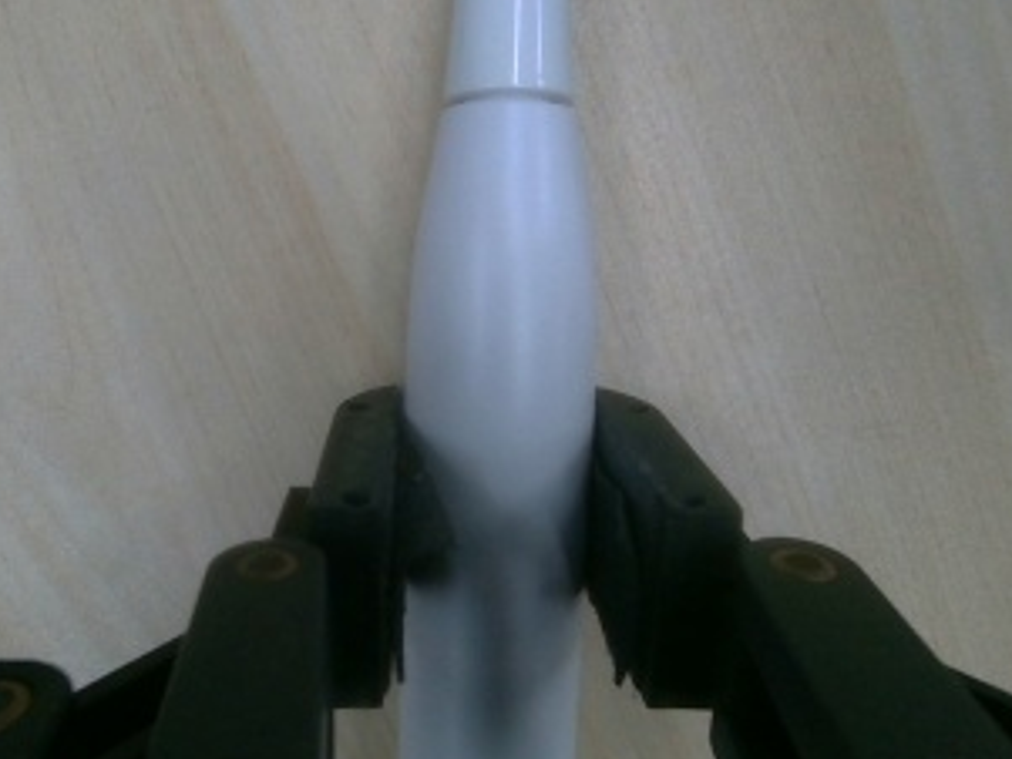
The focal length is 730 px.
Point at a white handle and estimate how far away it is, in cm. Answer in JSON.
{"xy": [502, 330], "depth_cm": 8.0}
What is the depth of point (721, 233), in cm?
10.8
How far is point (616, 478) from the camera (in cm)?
8.2
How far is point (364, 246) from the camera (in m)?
0.108
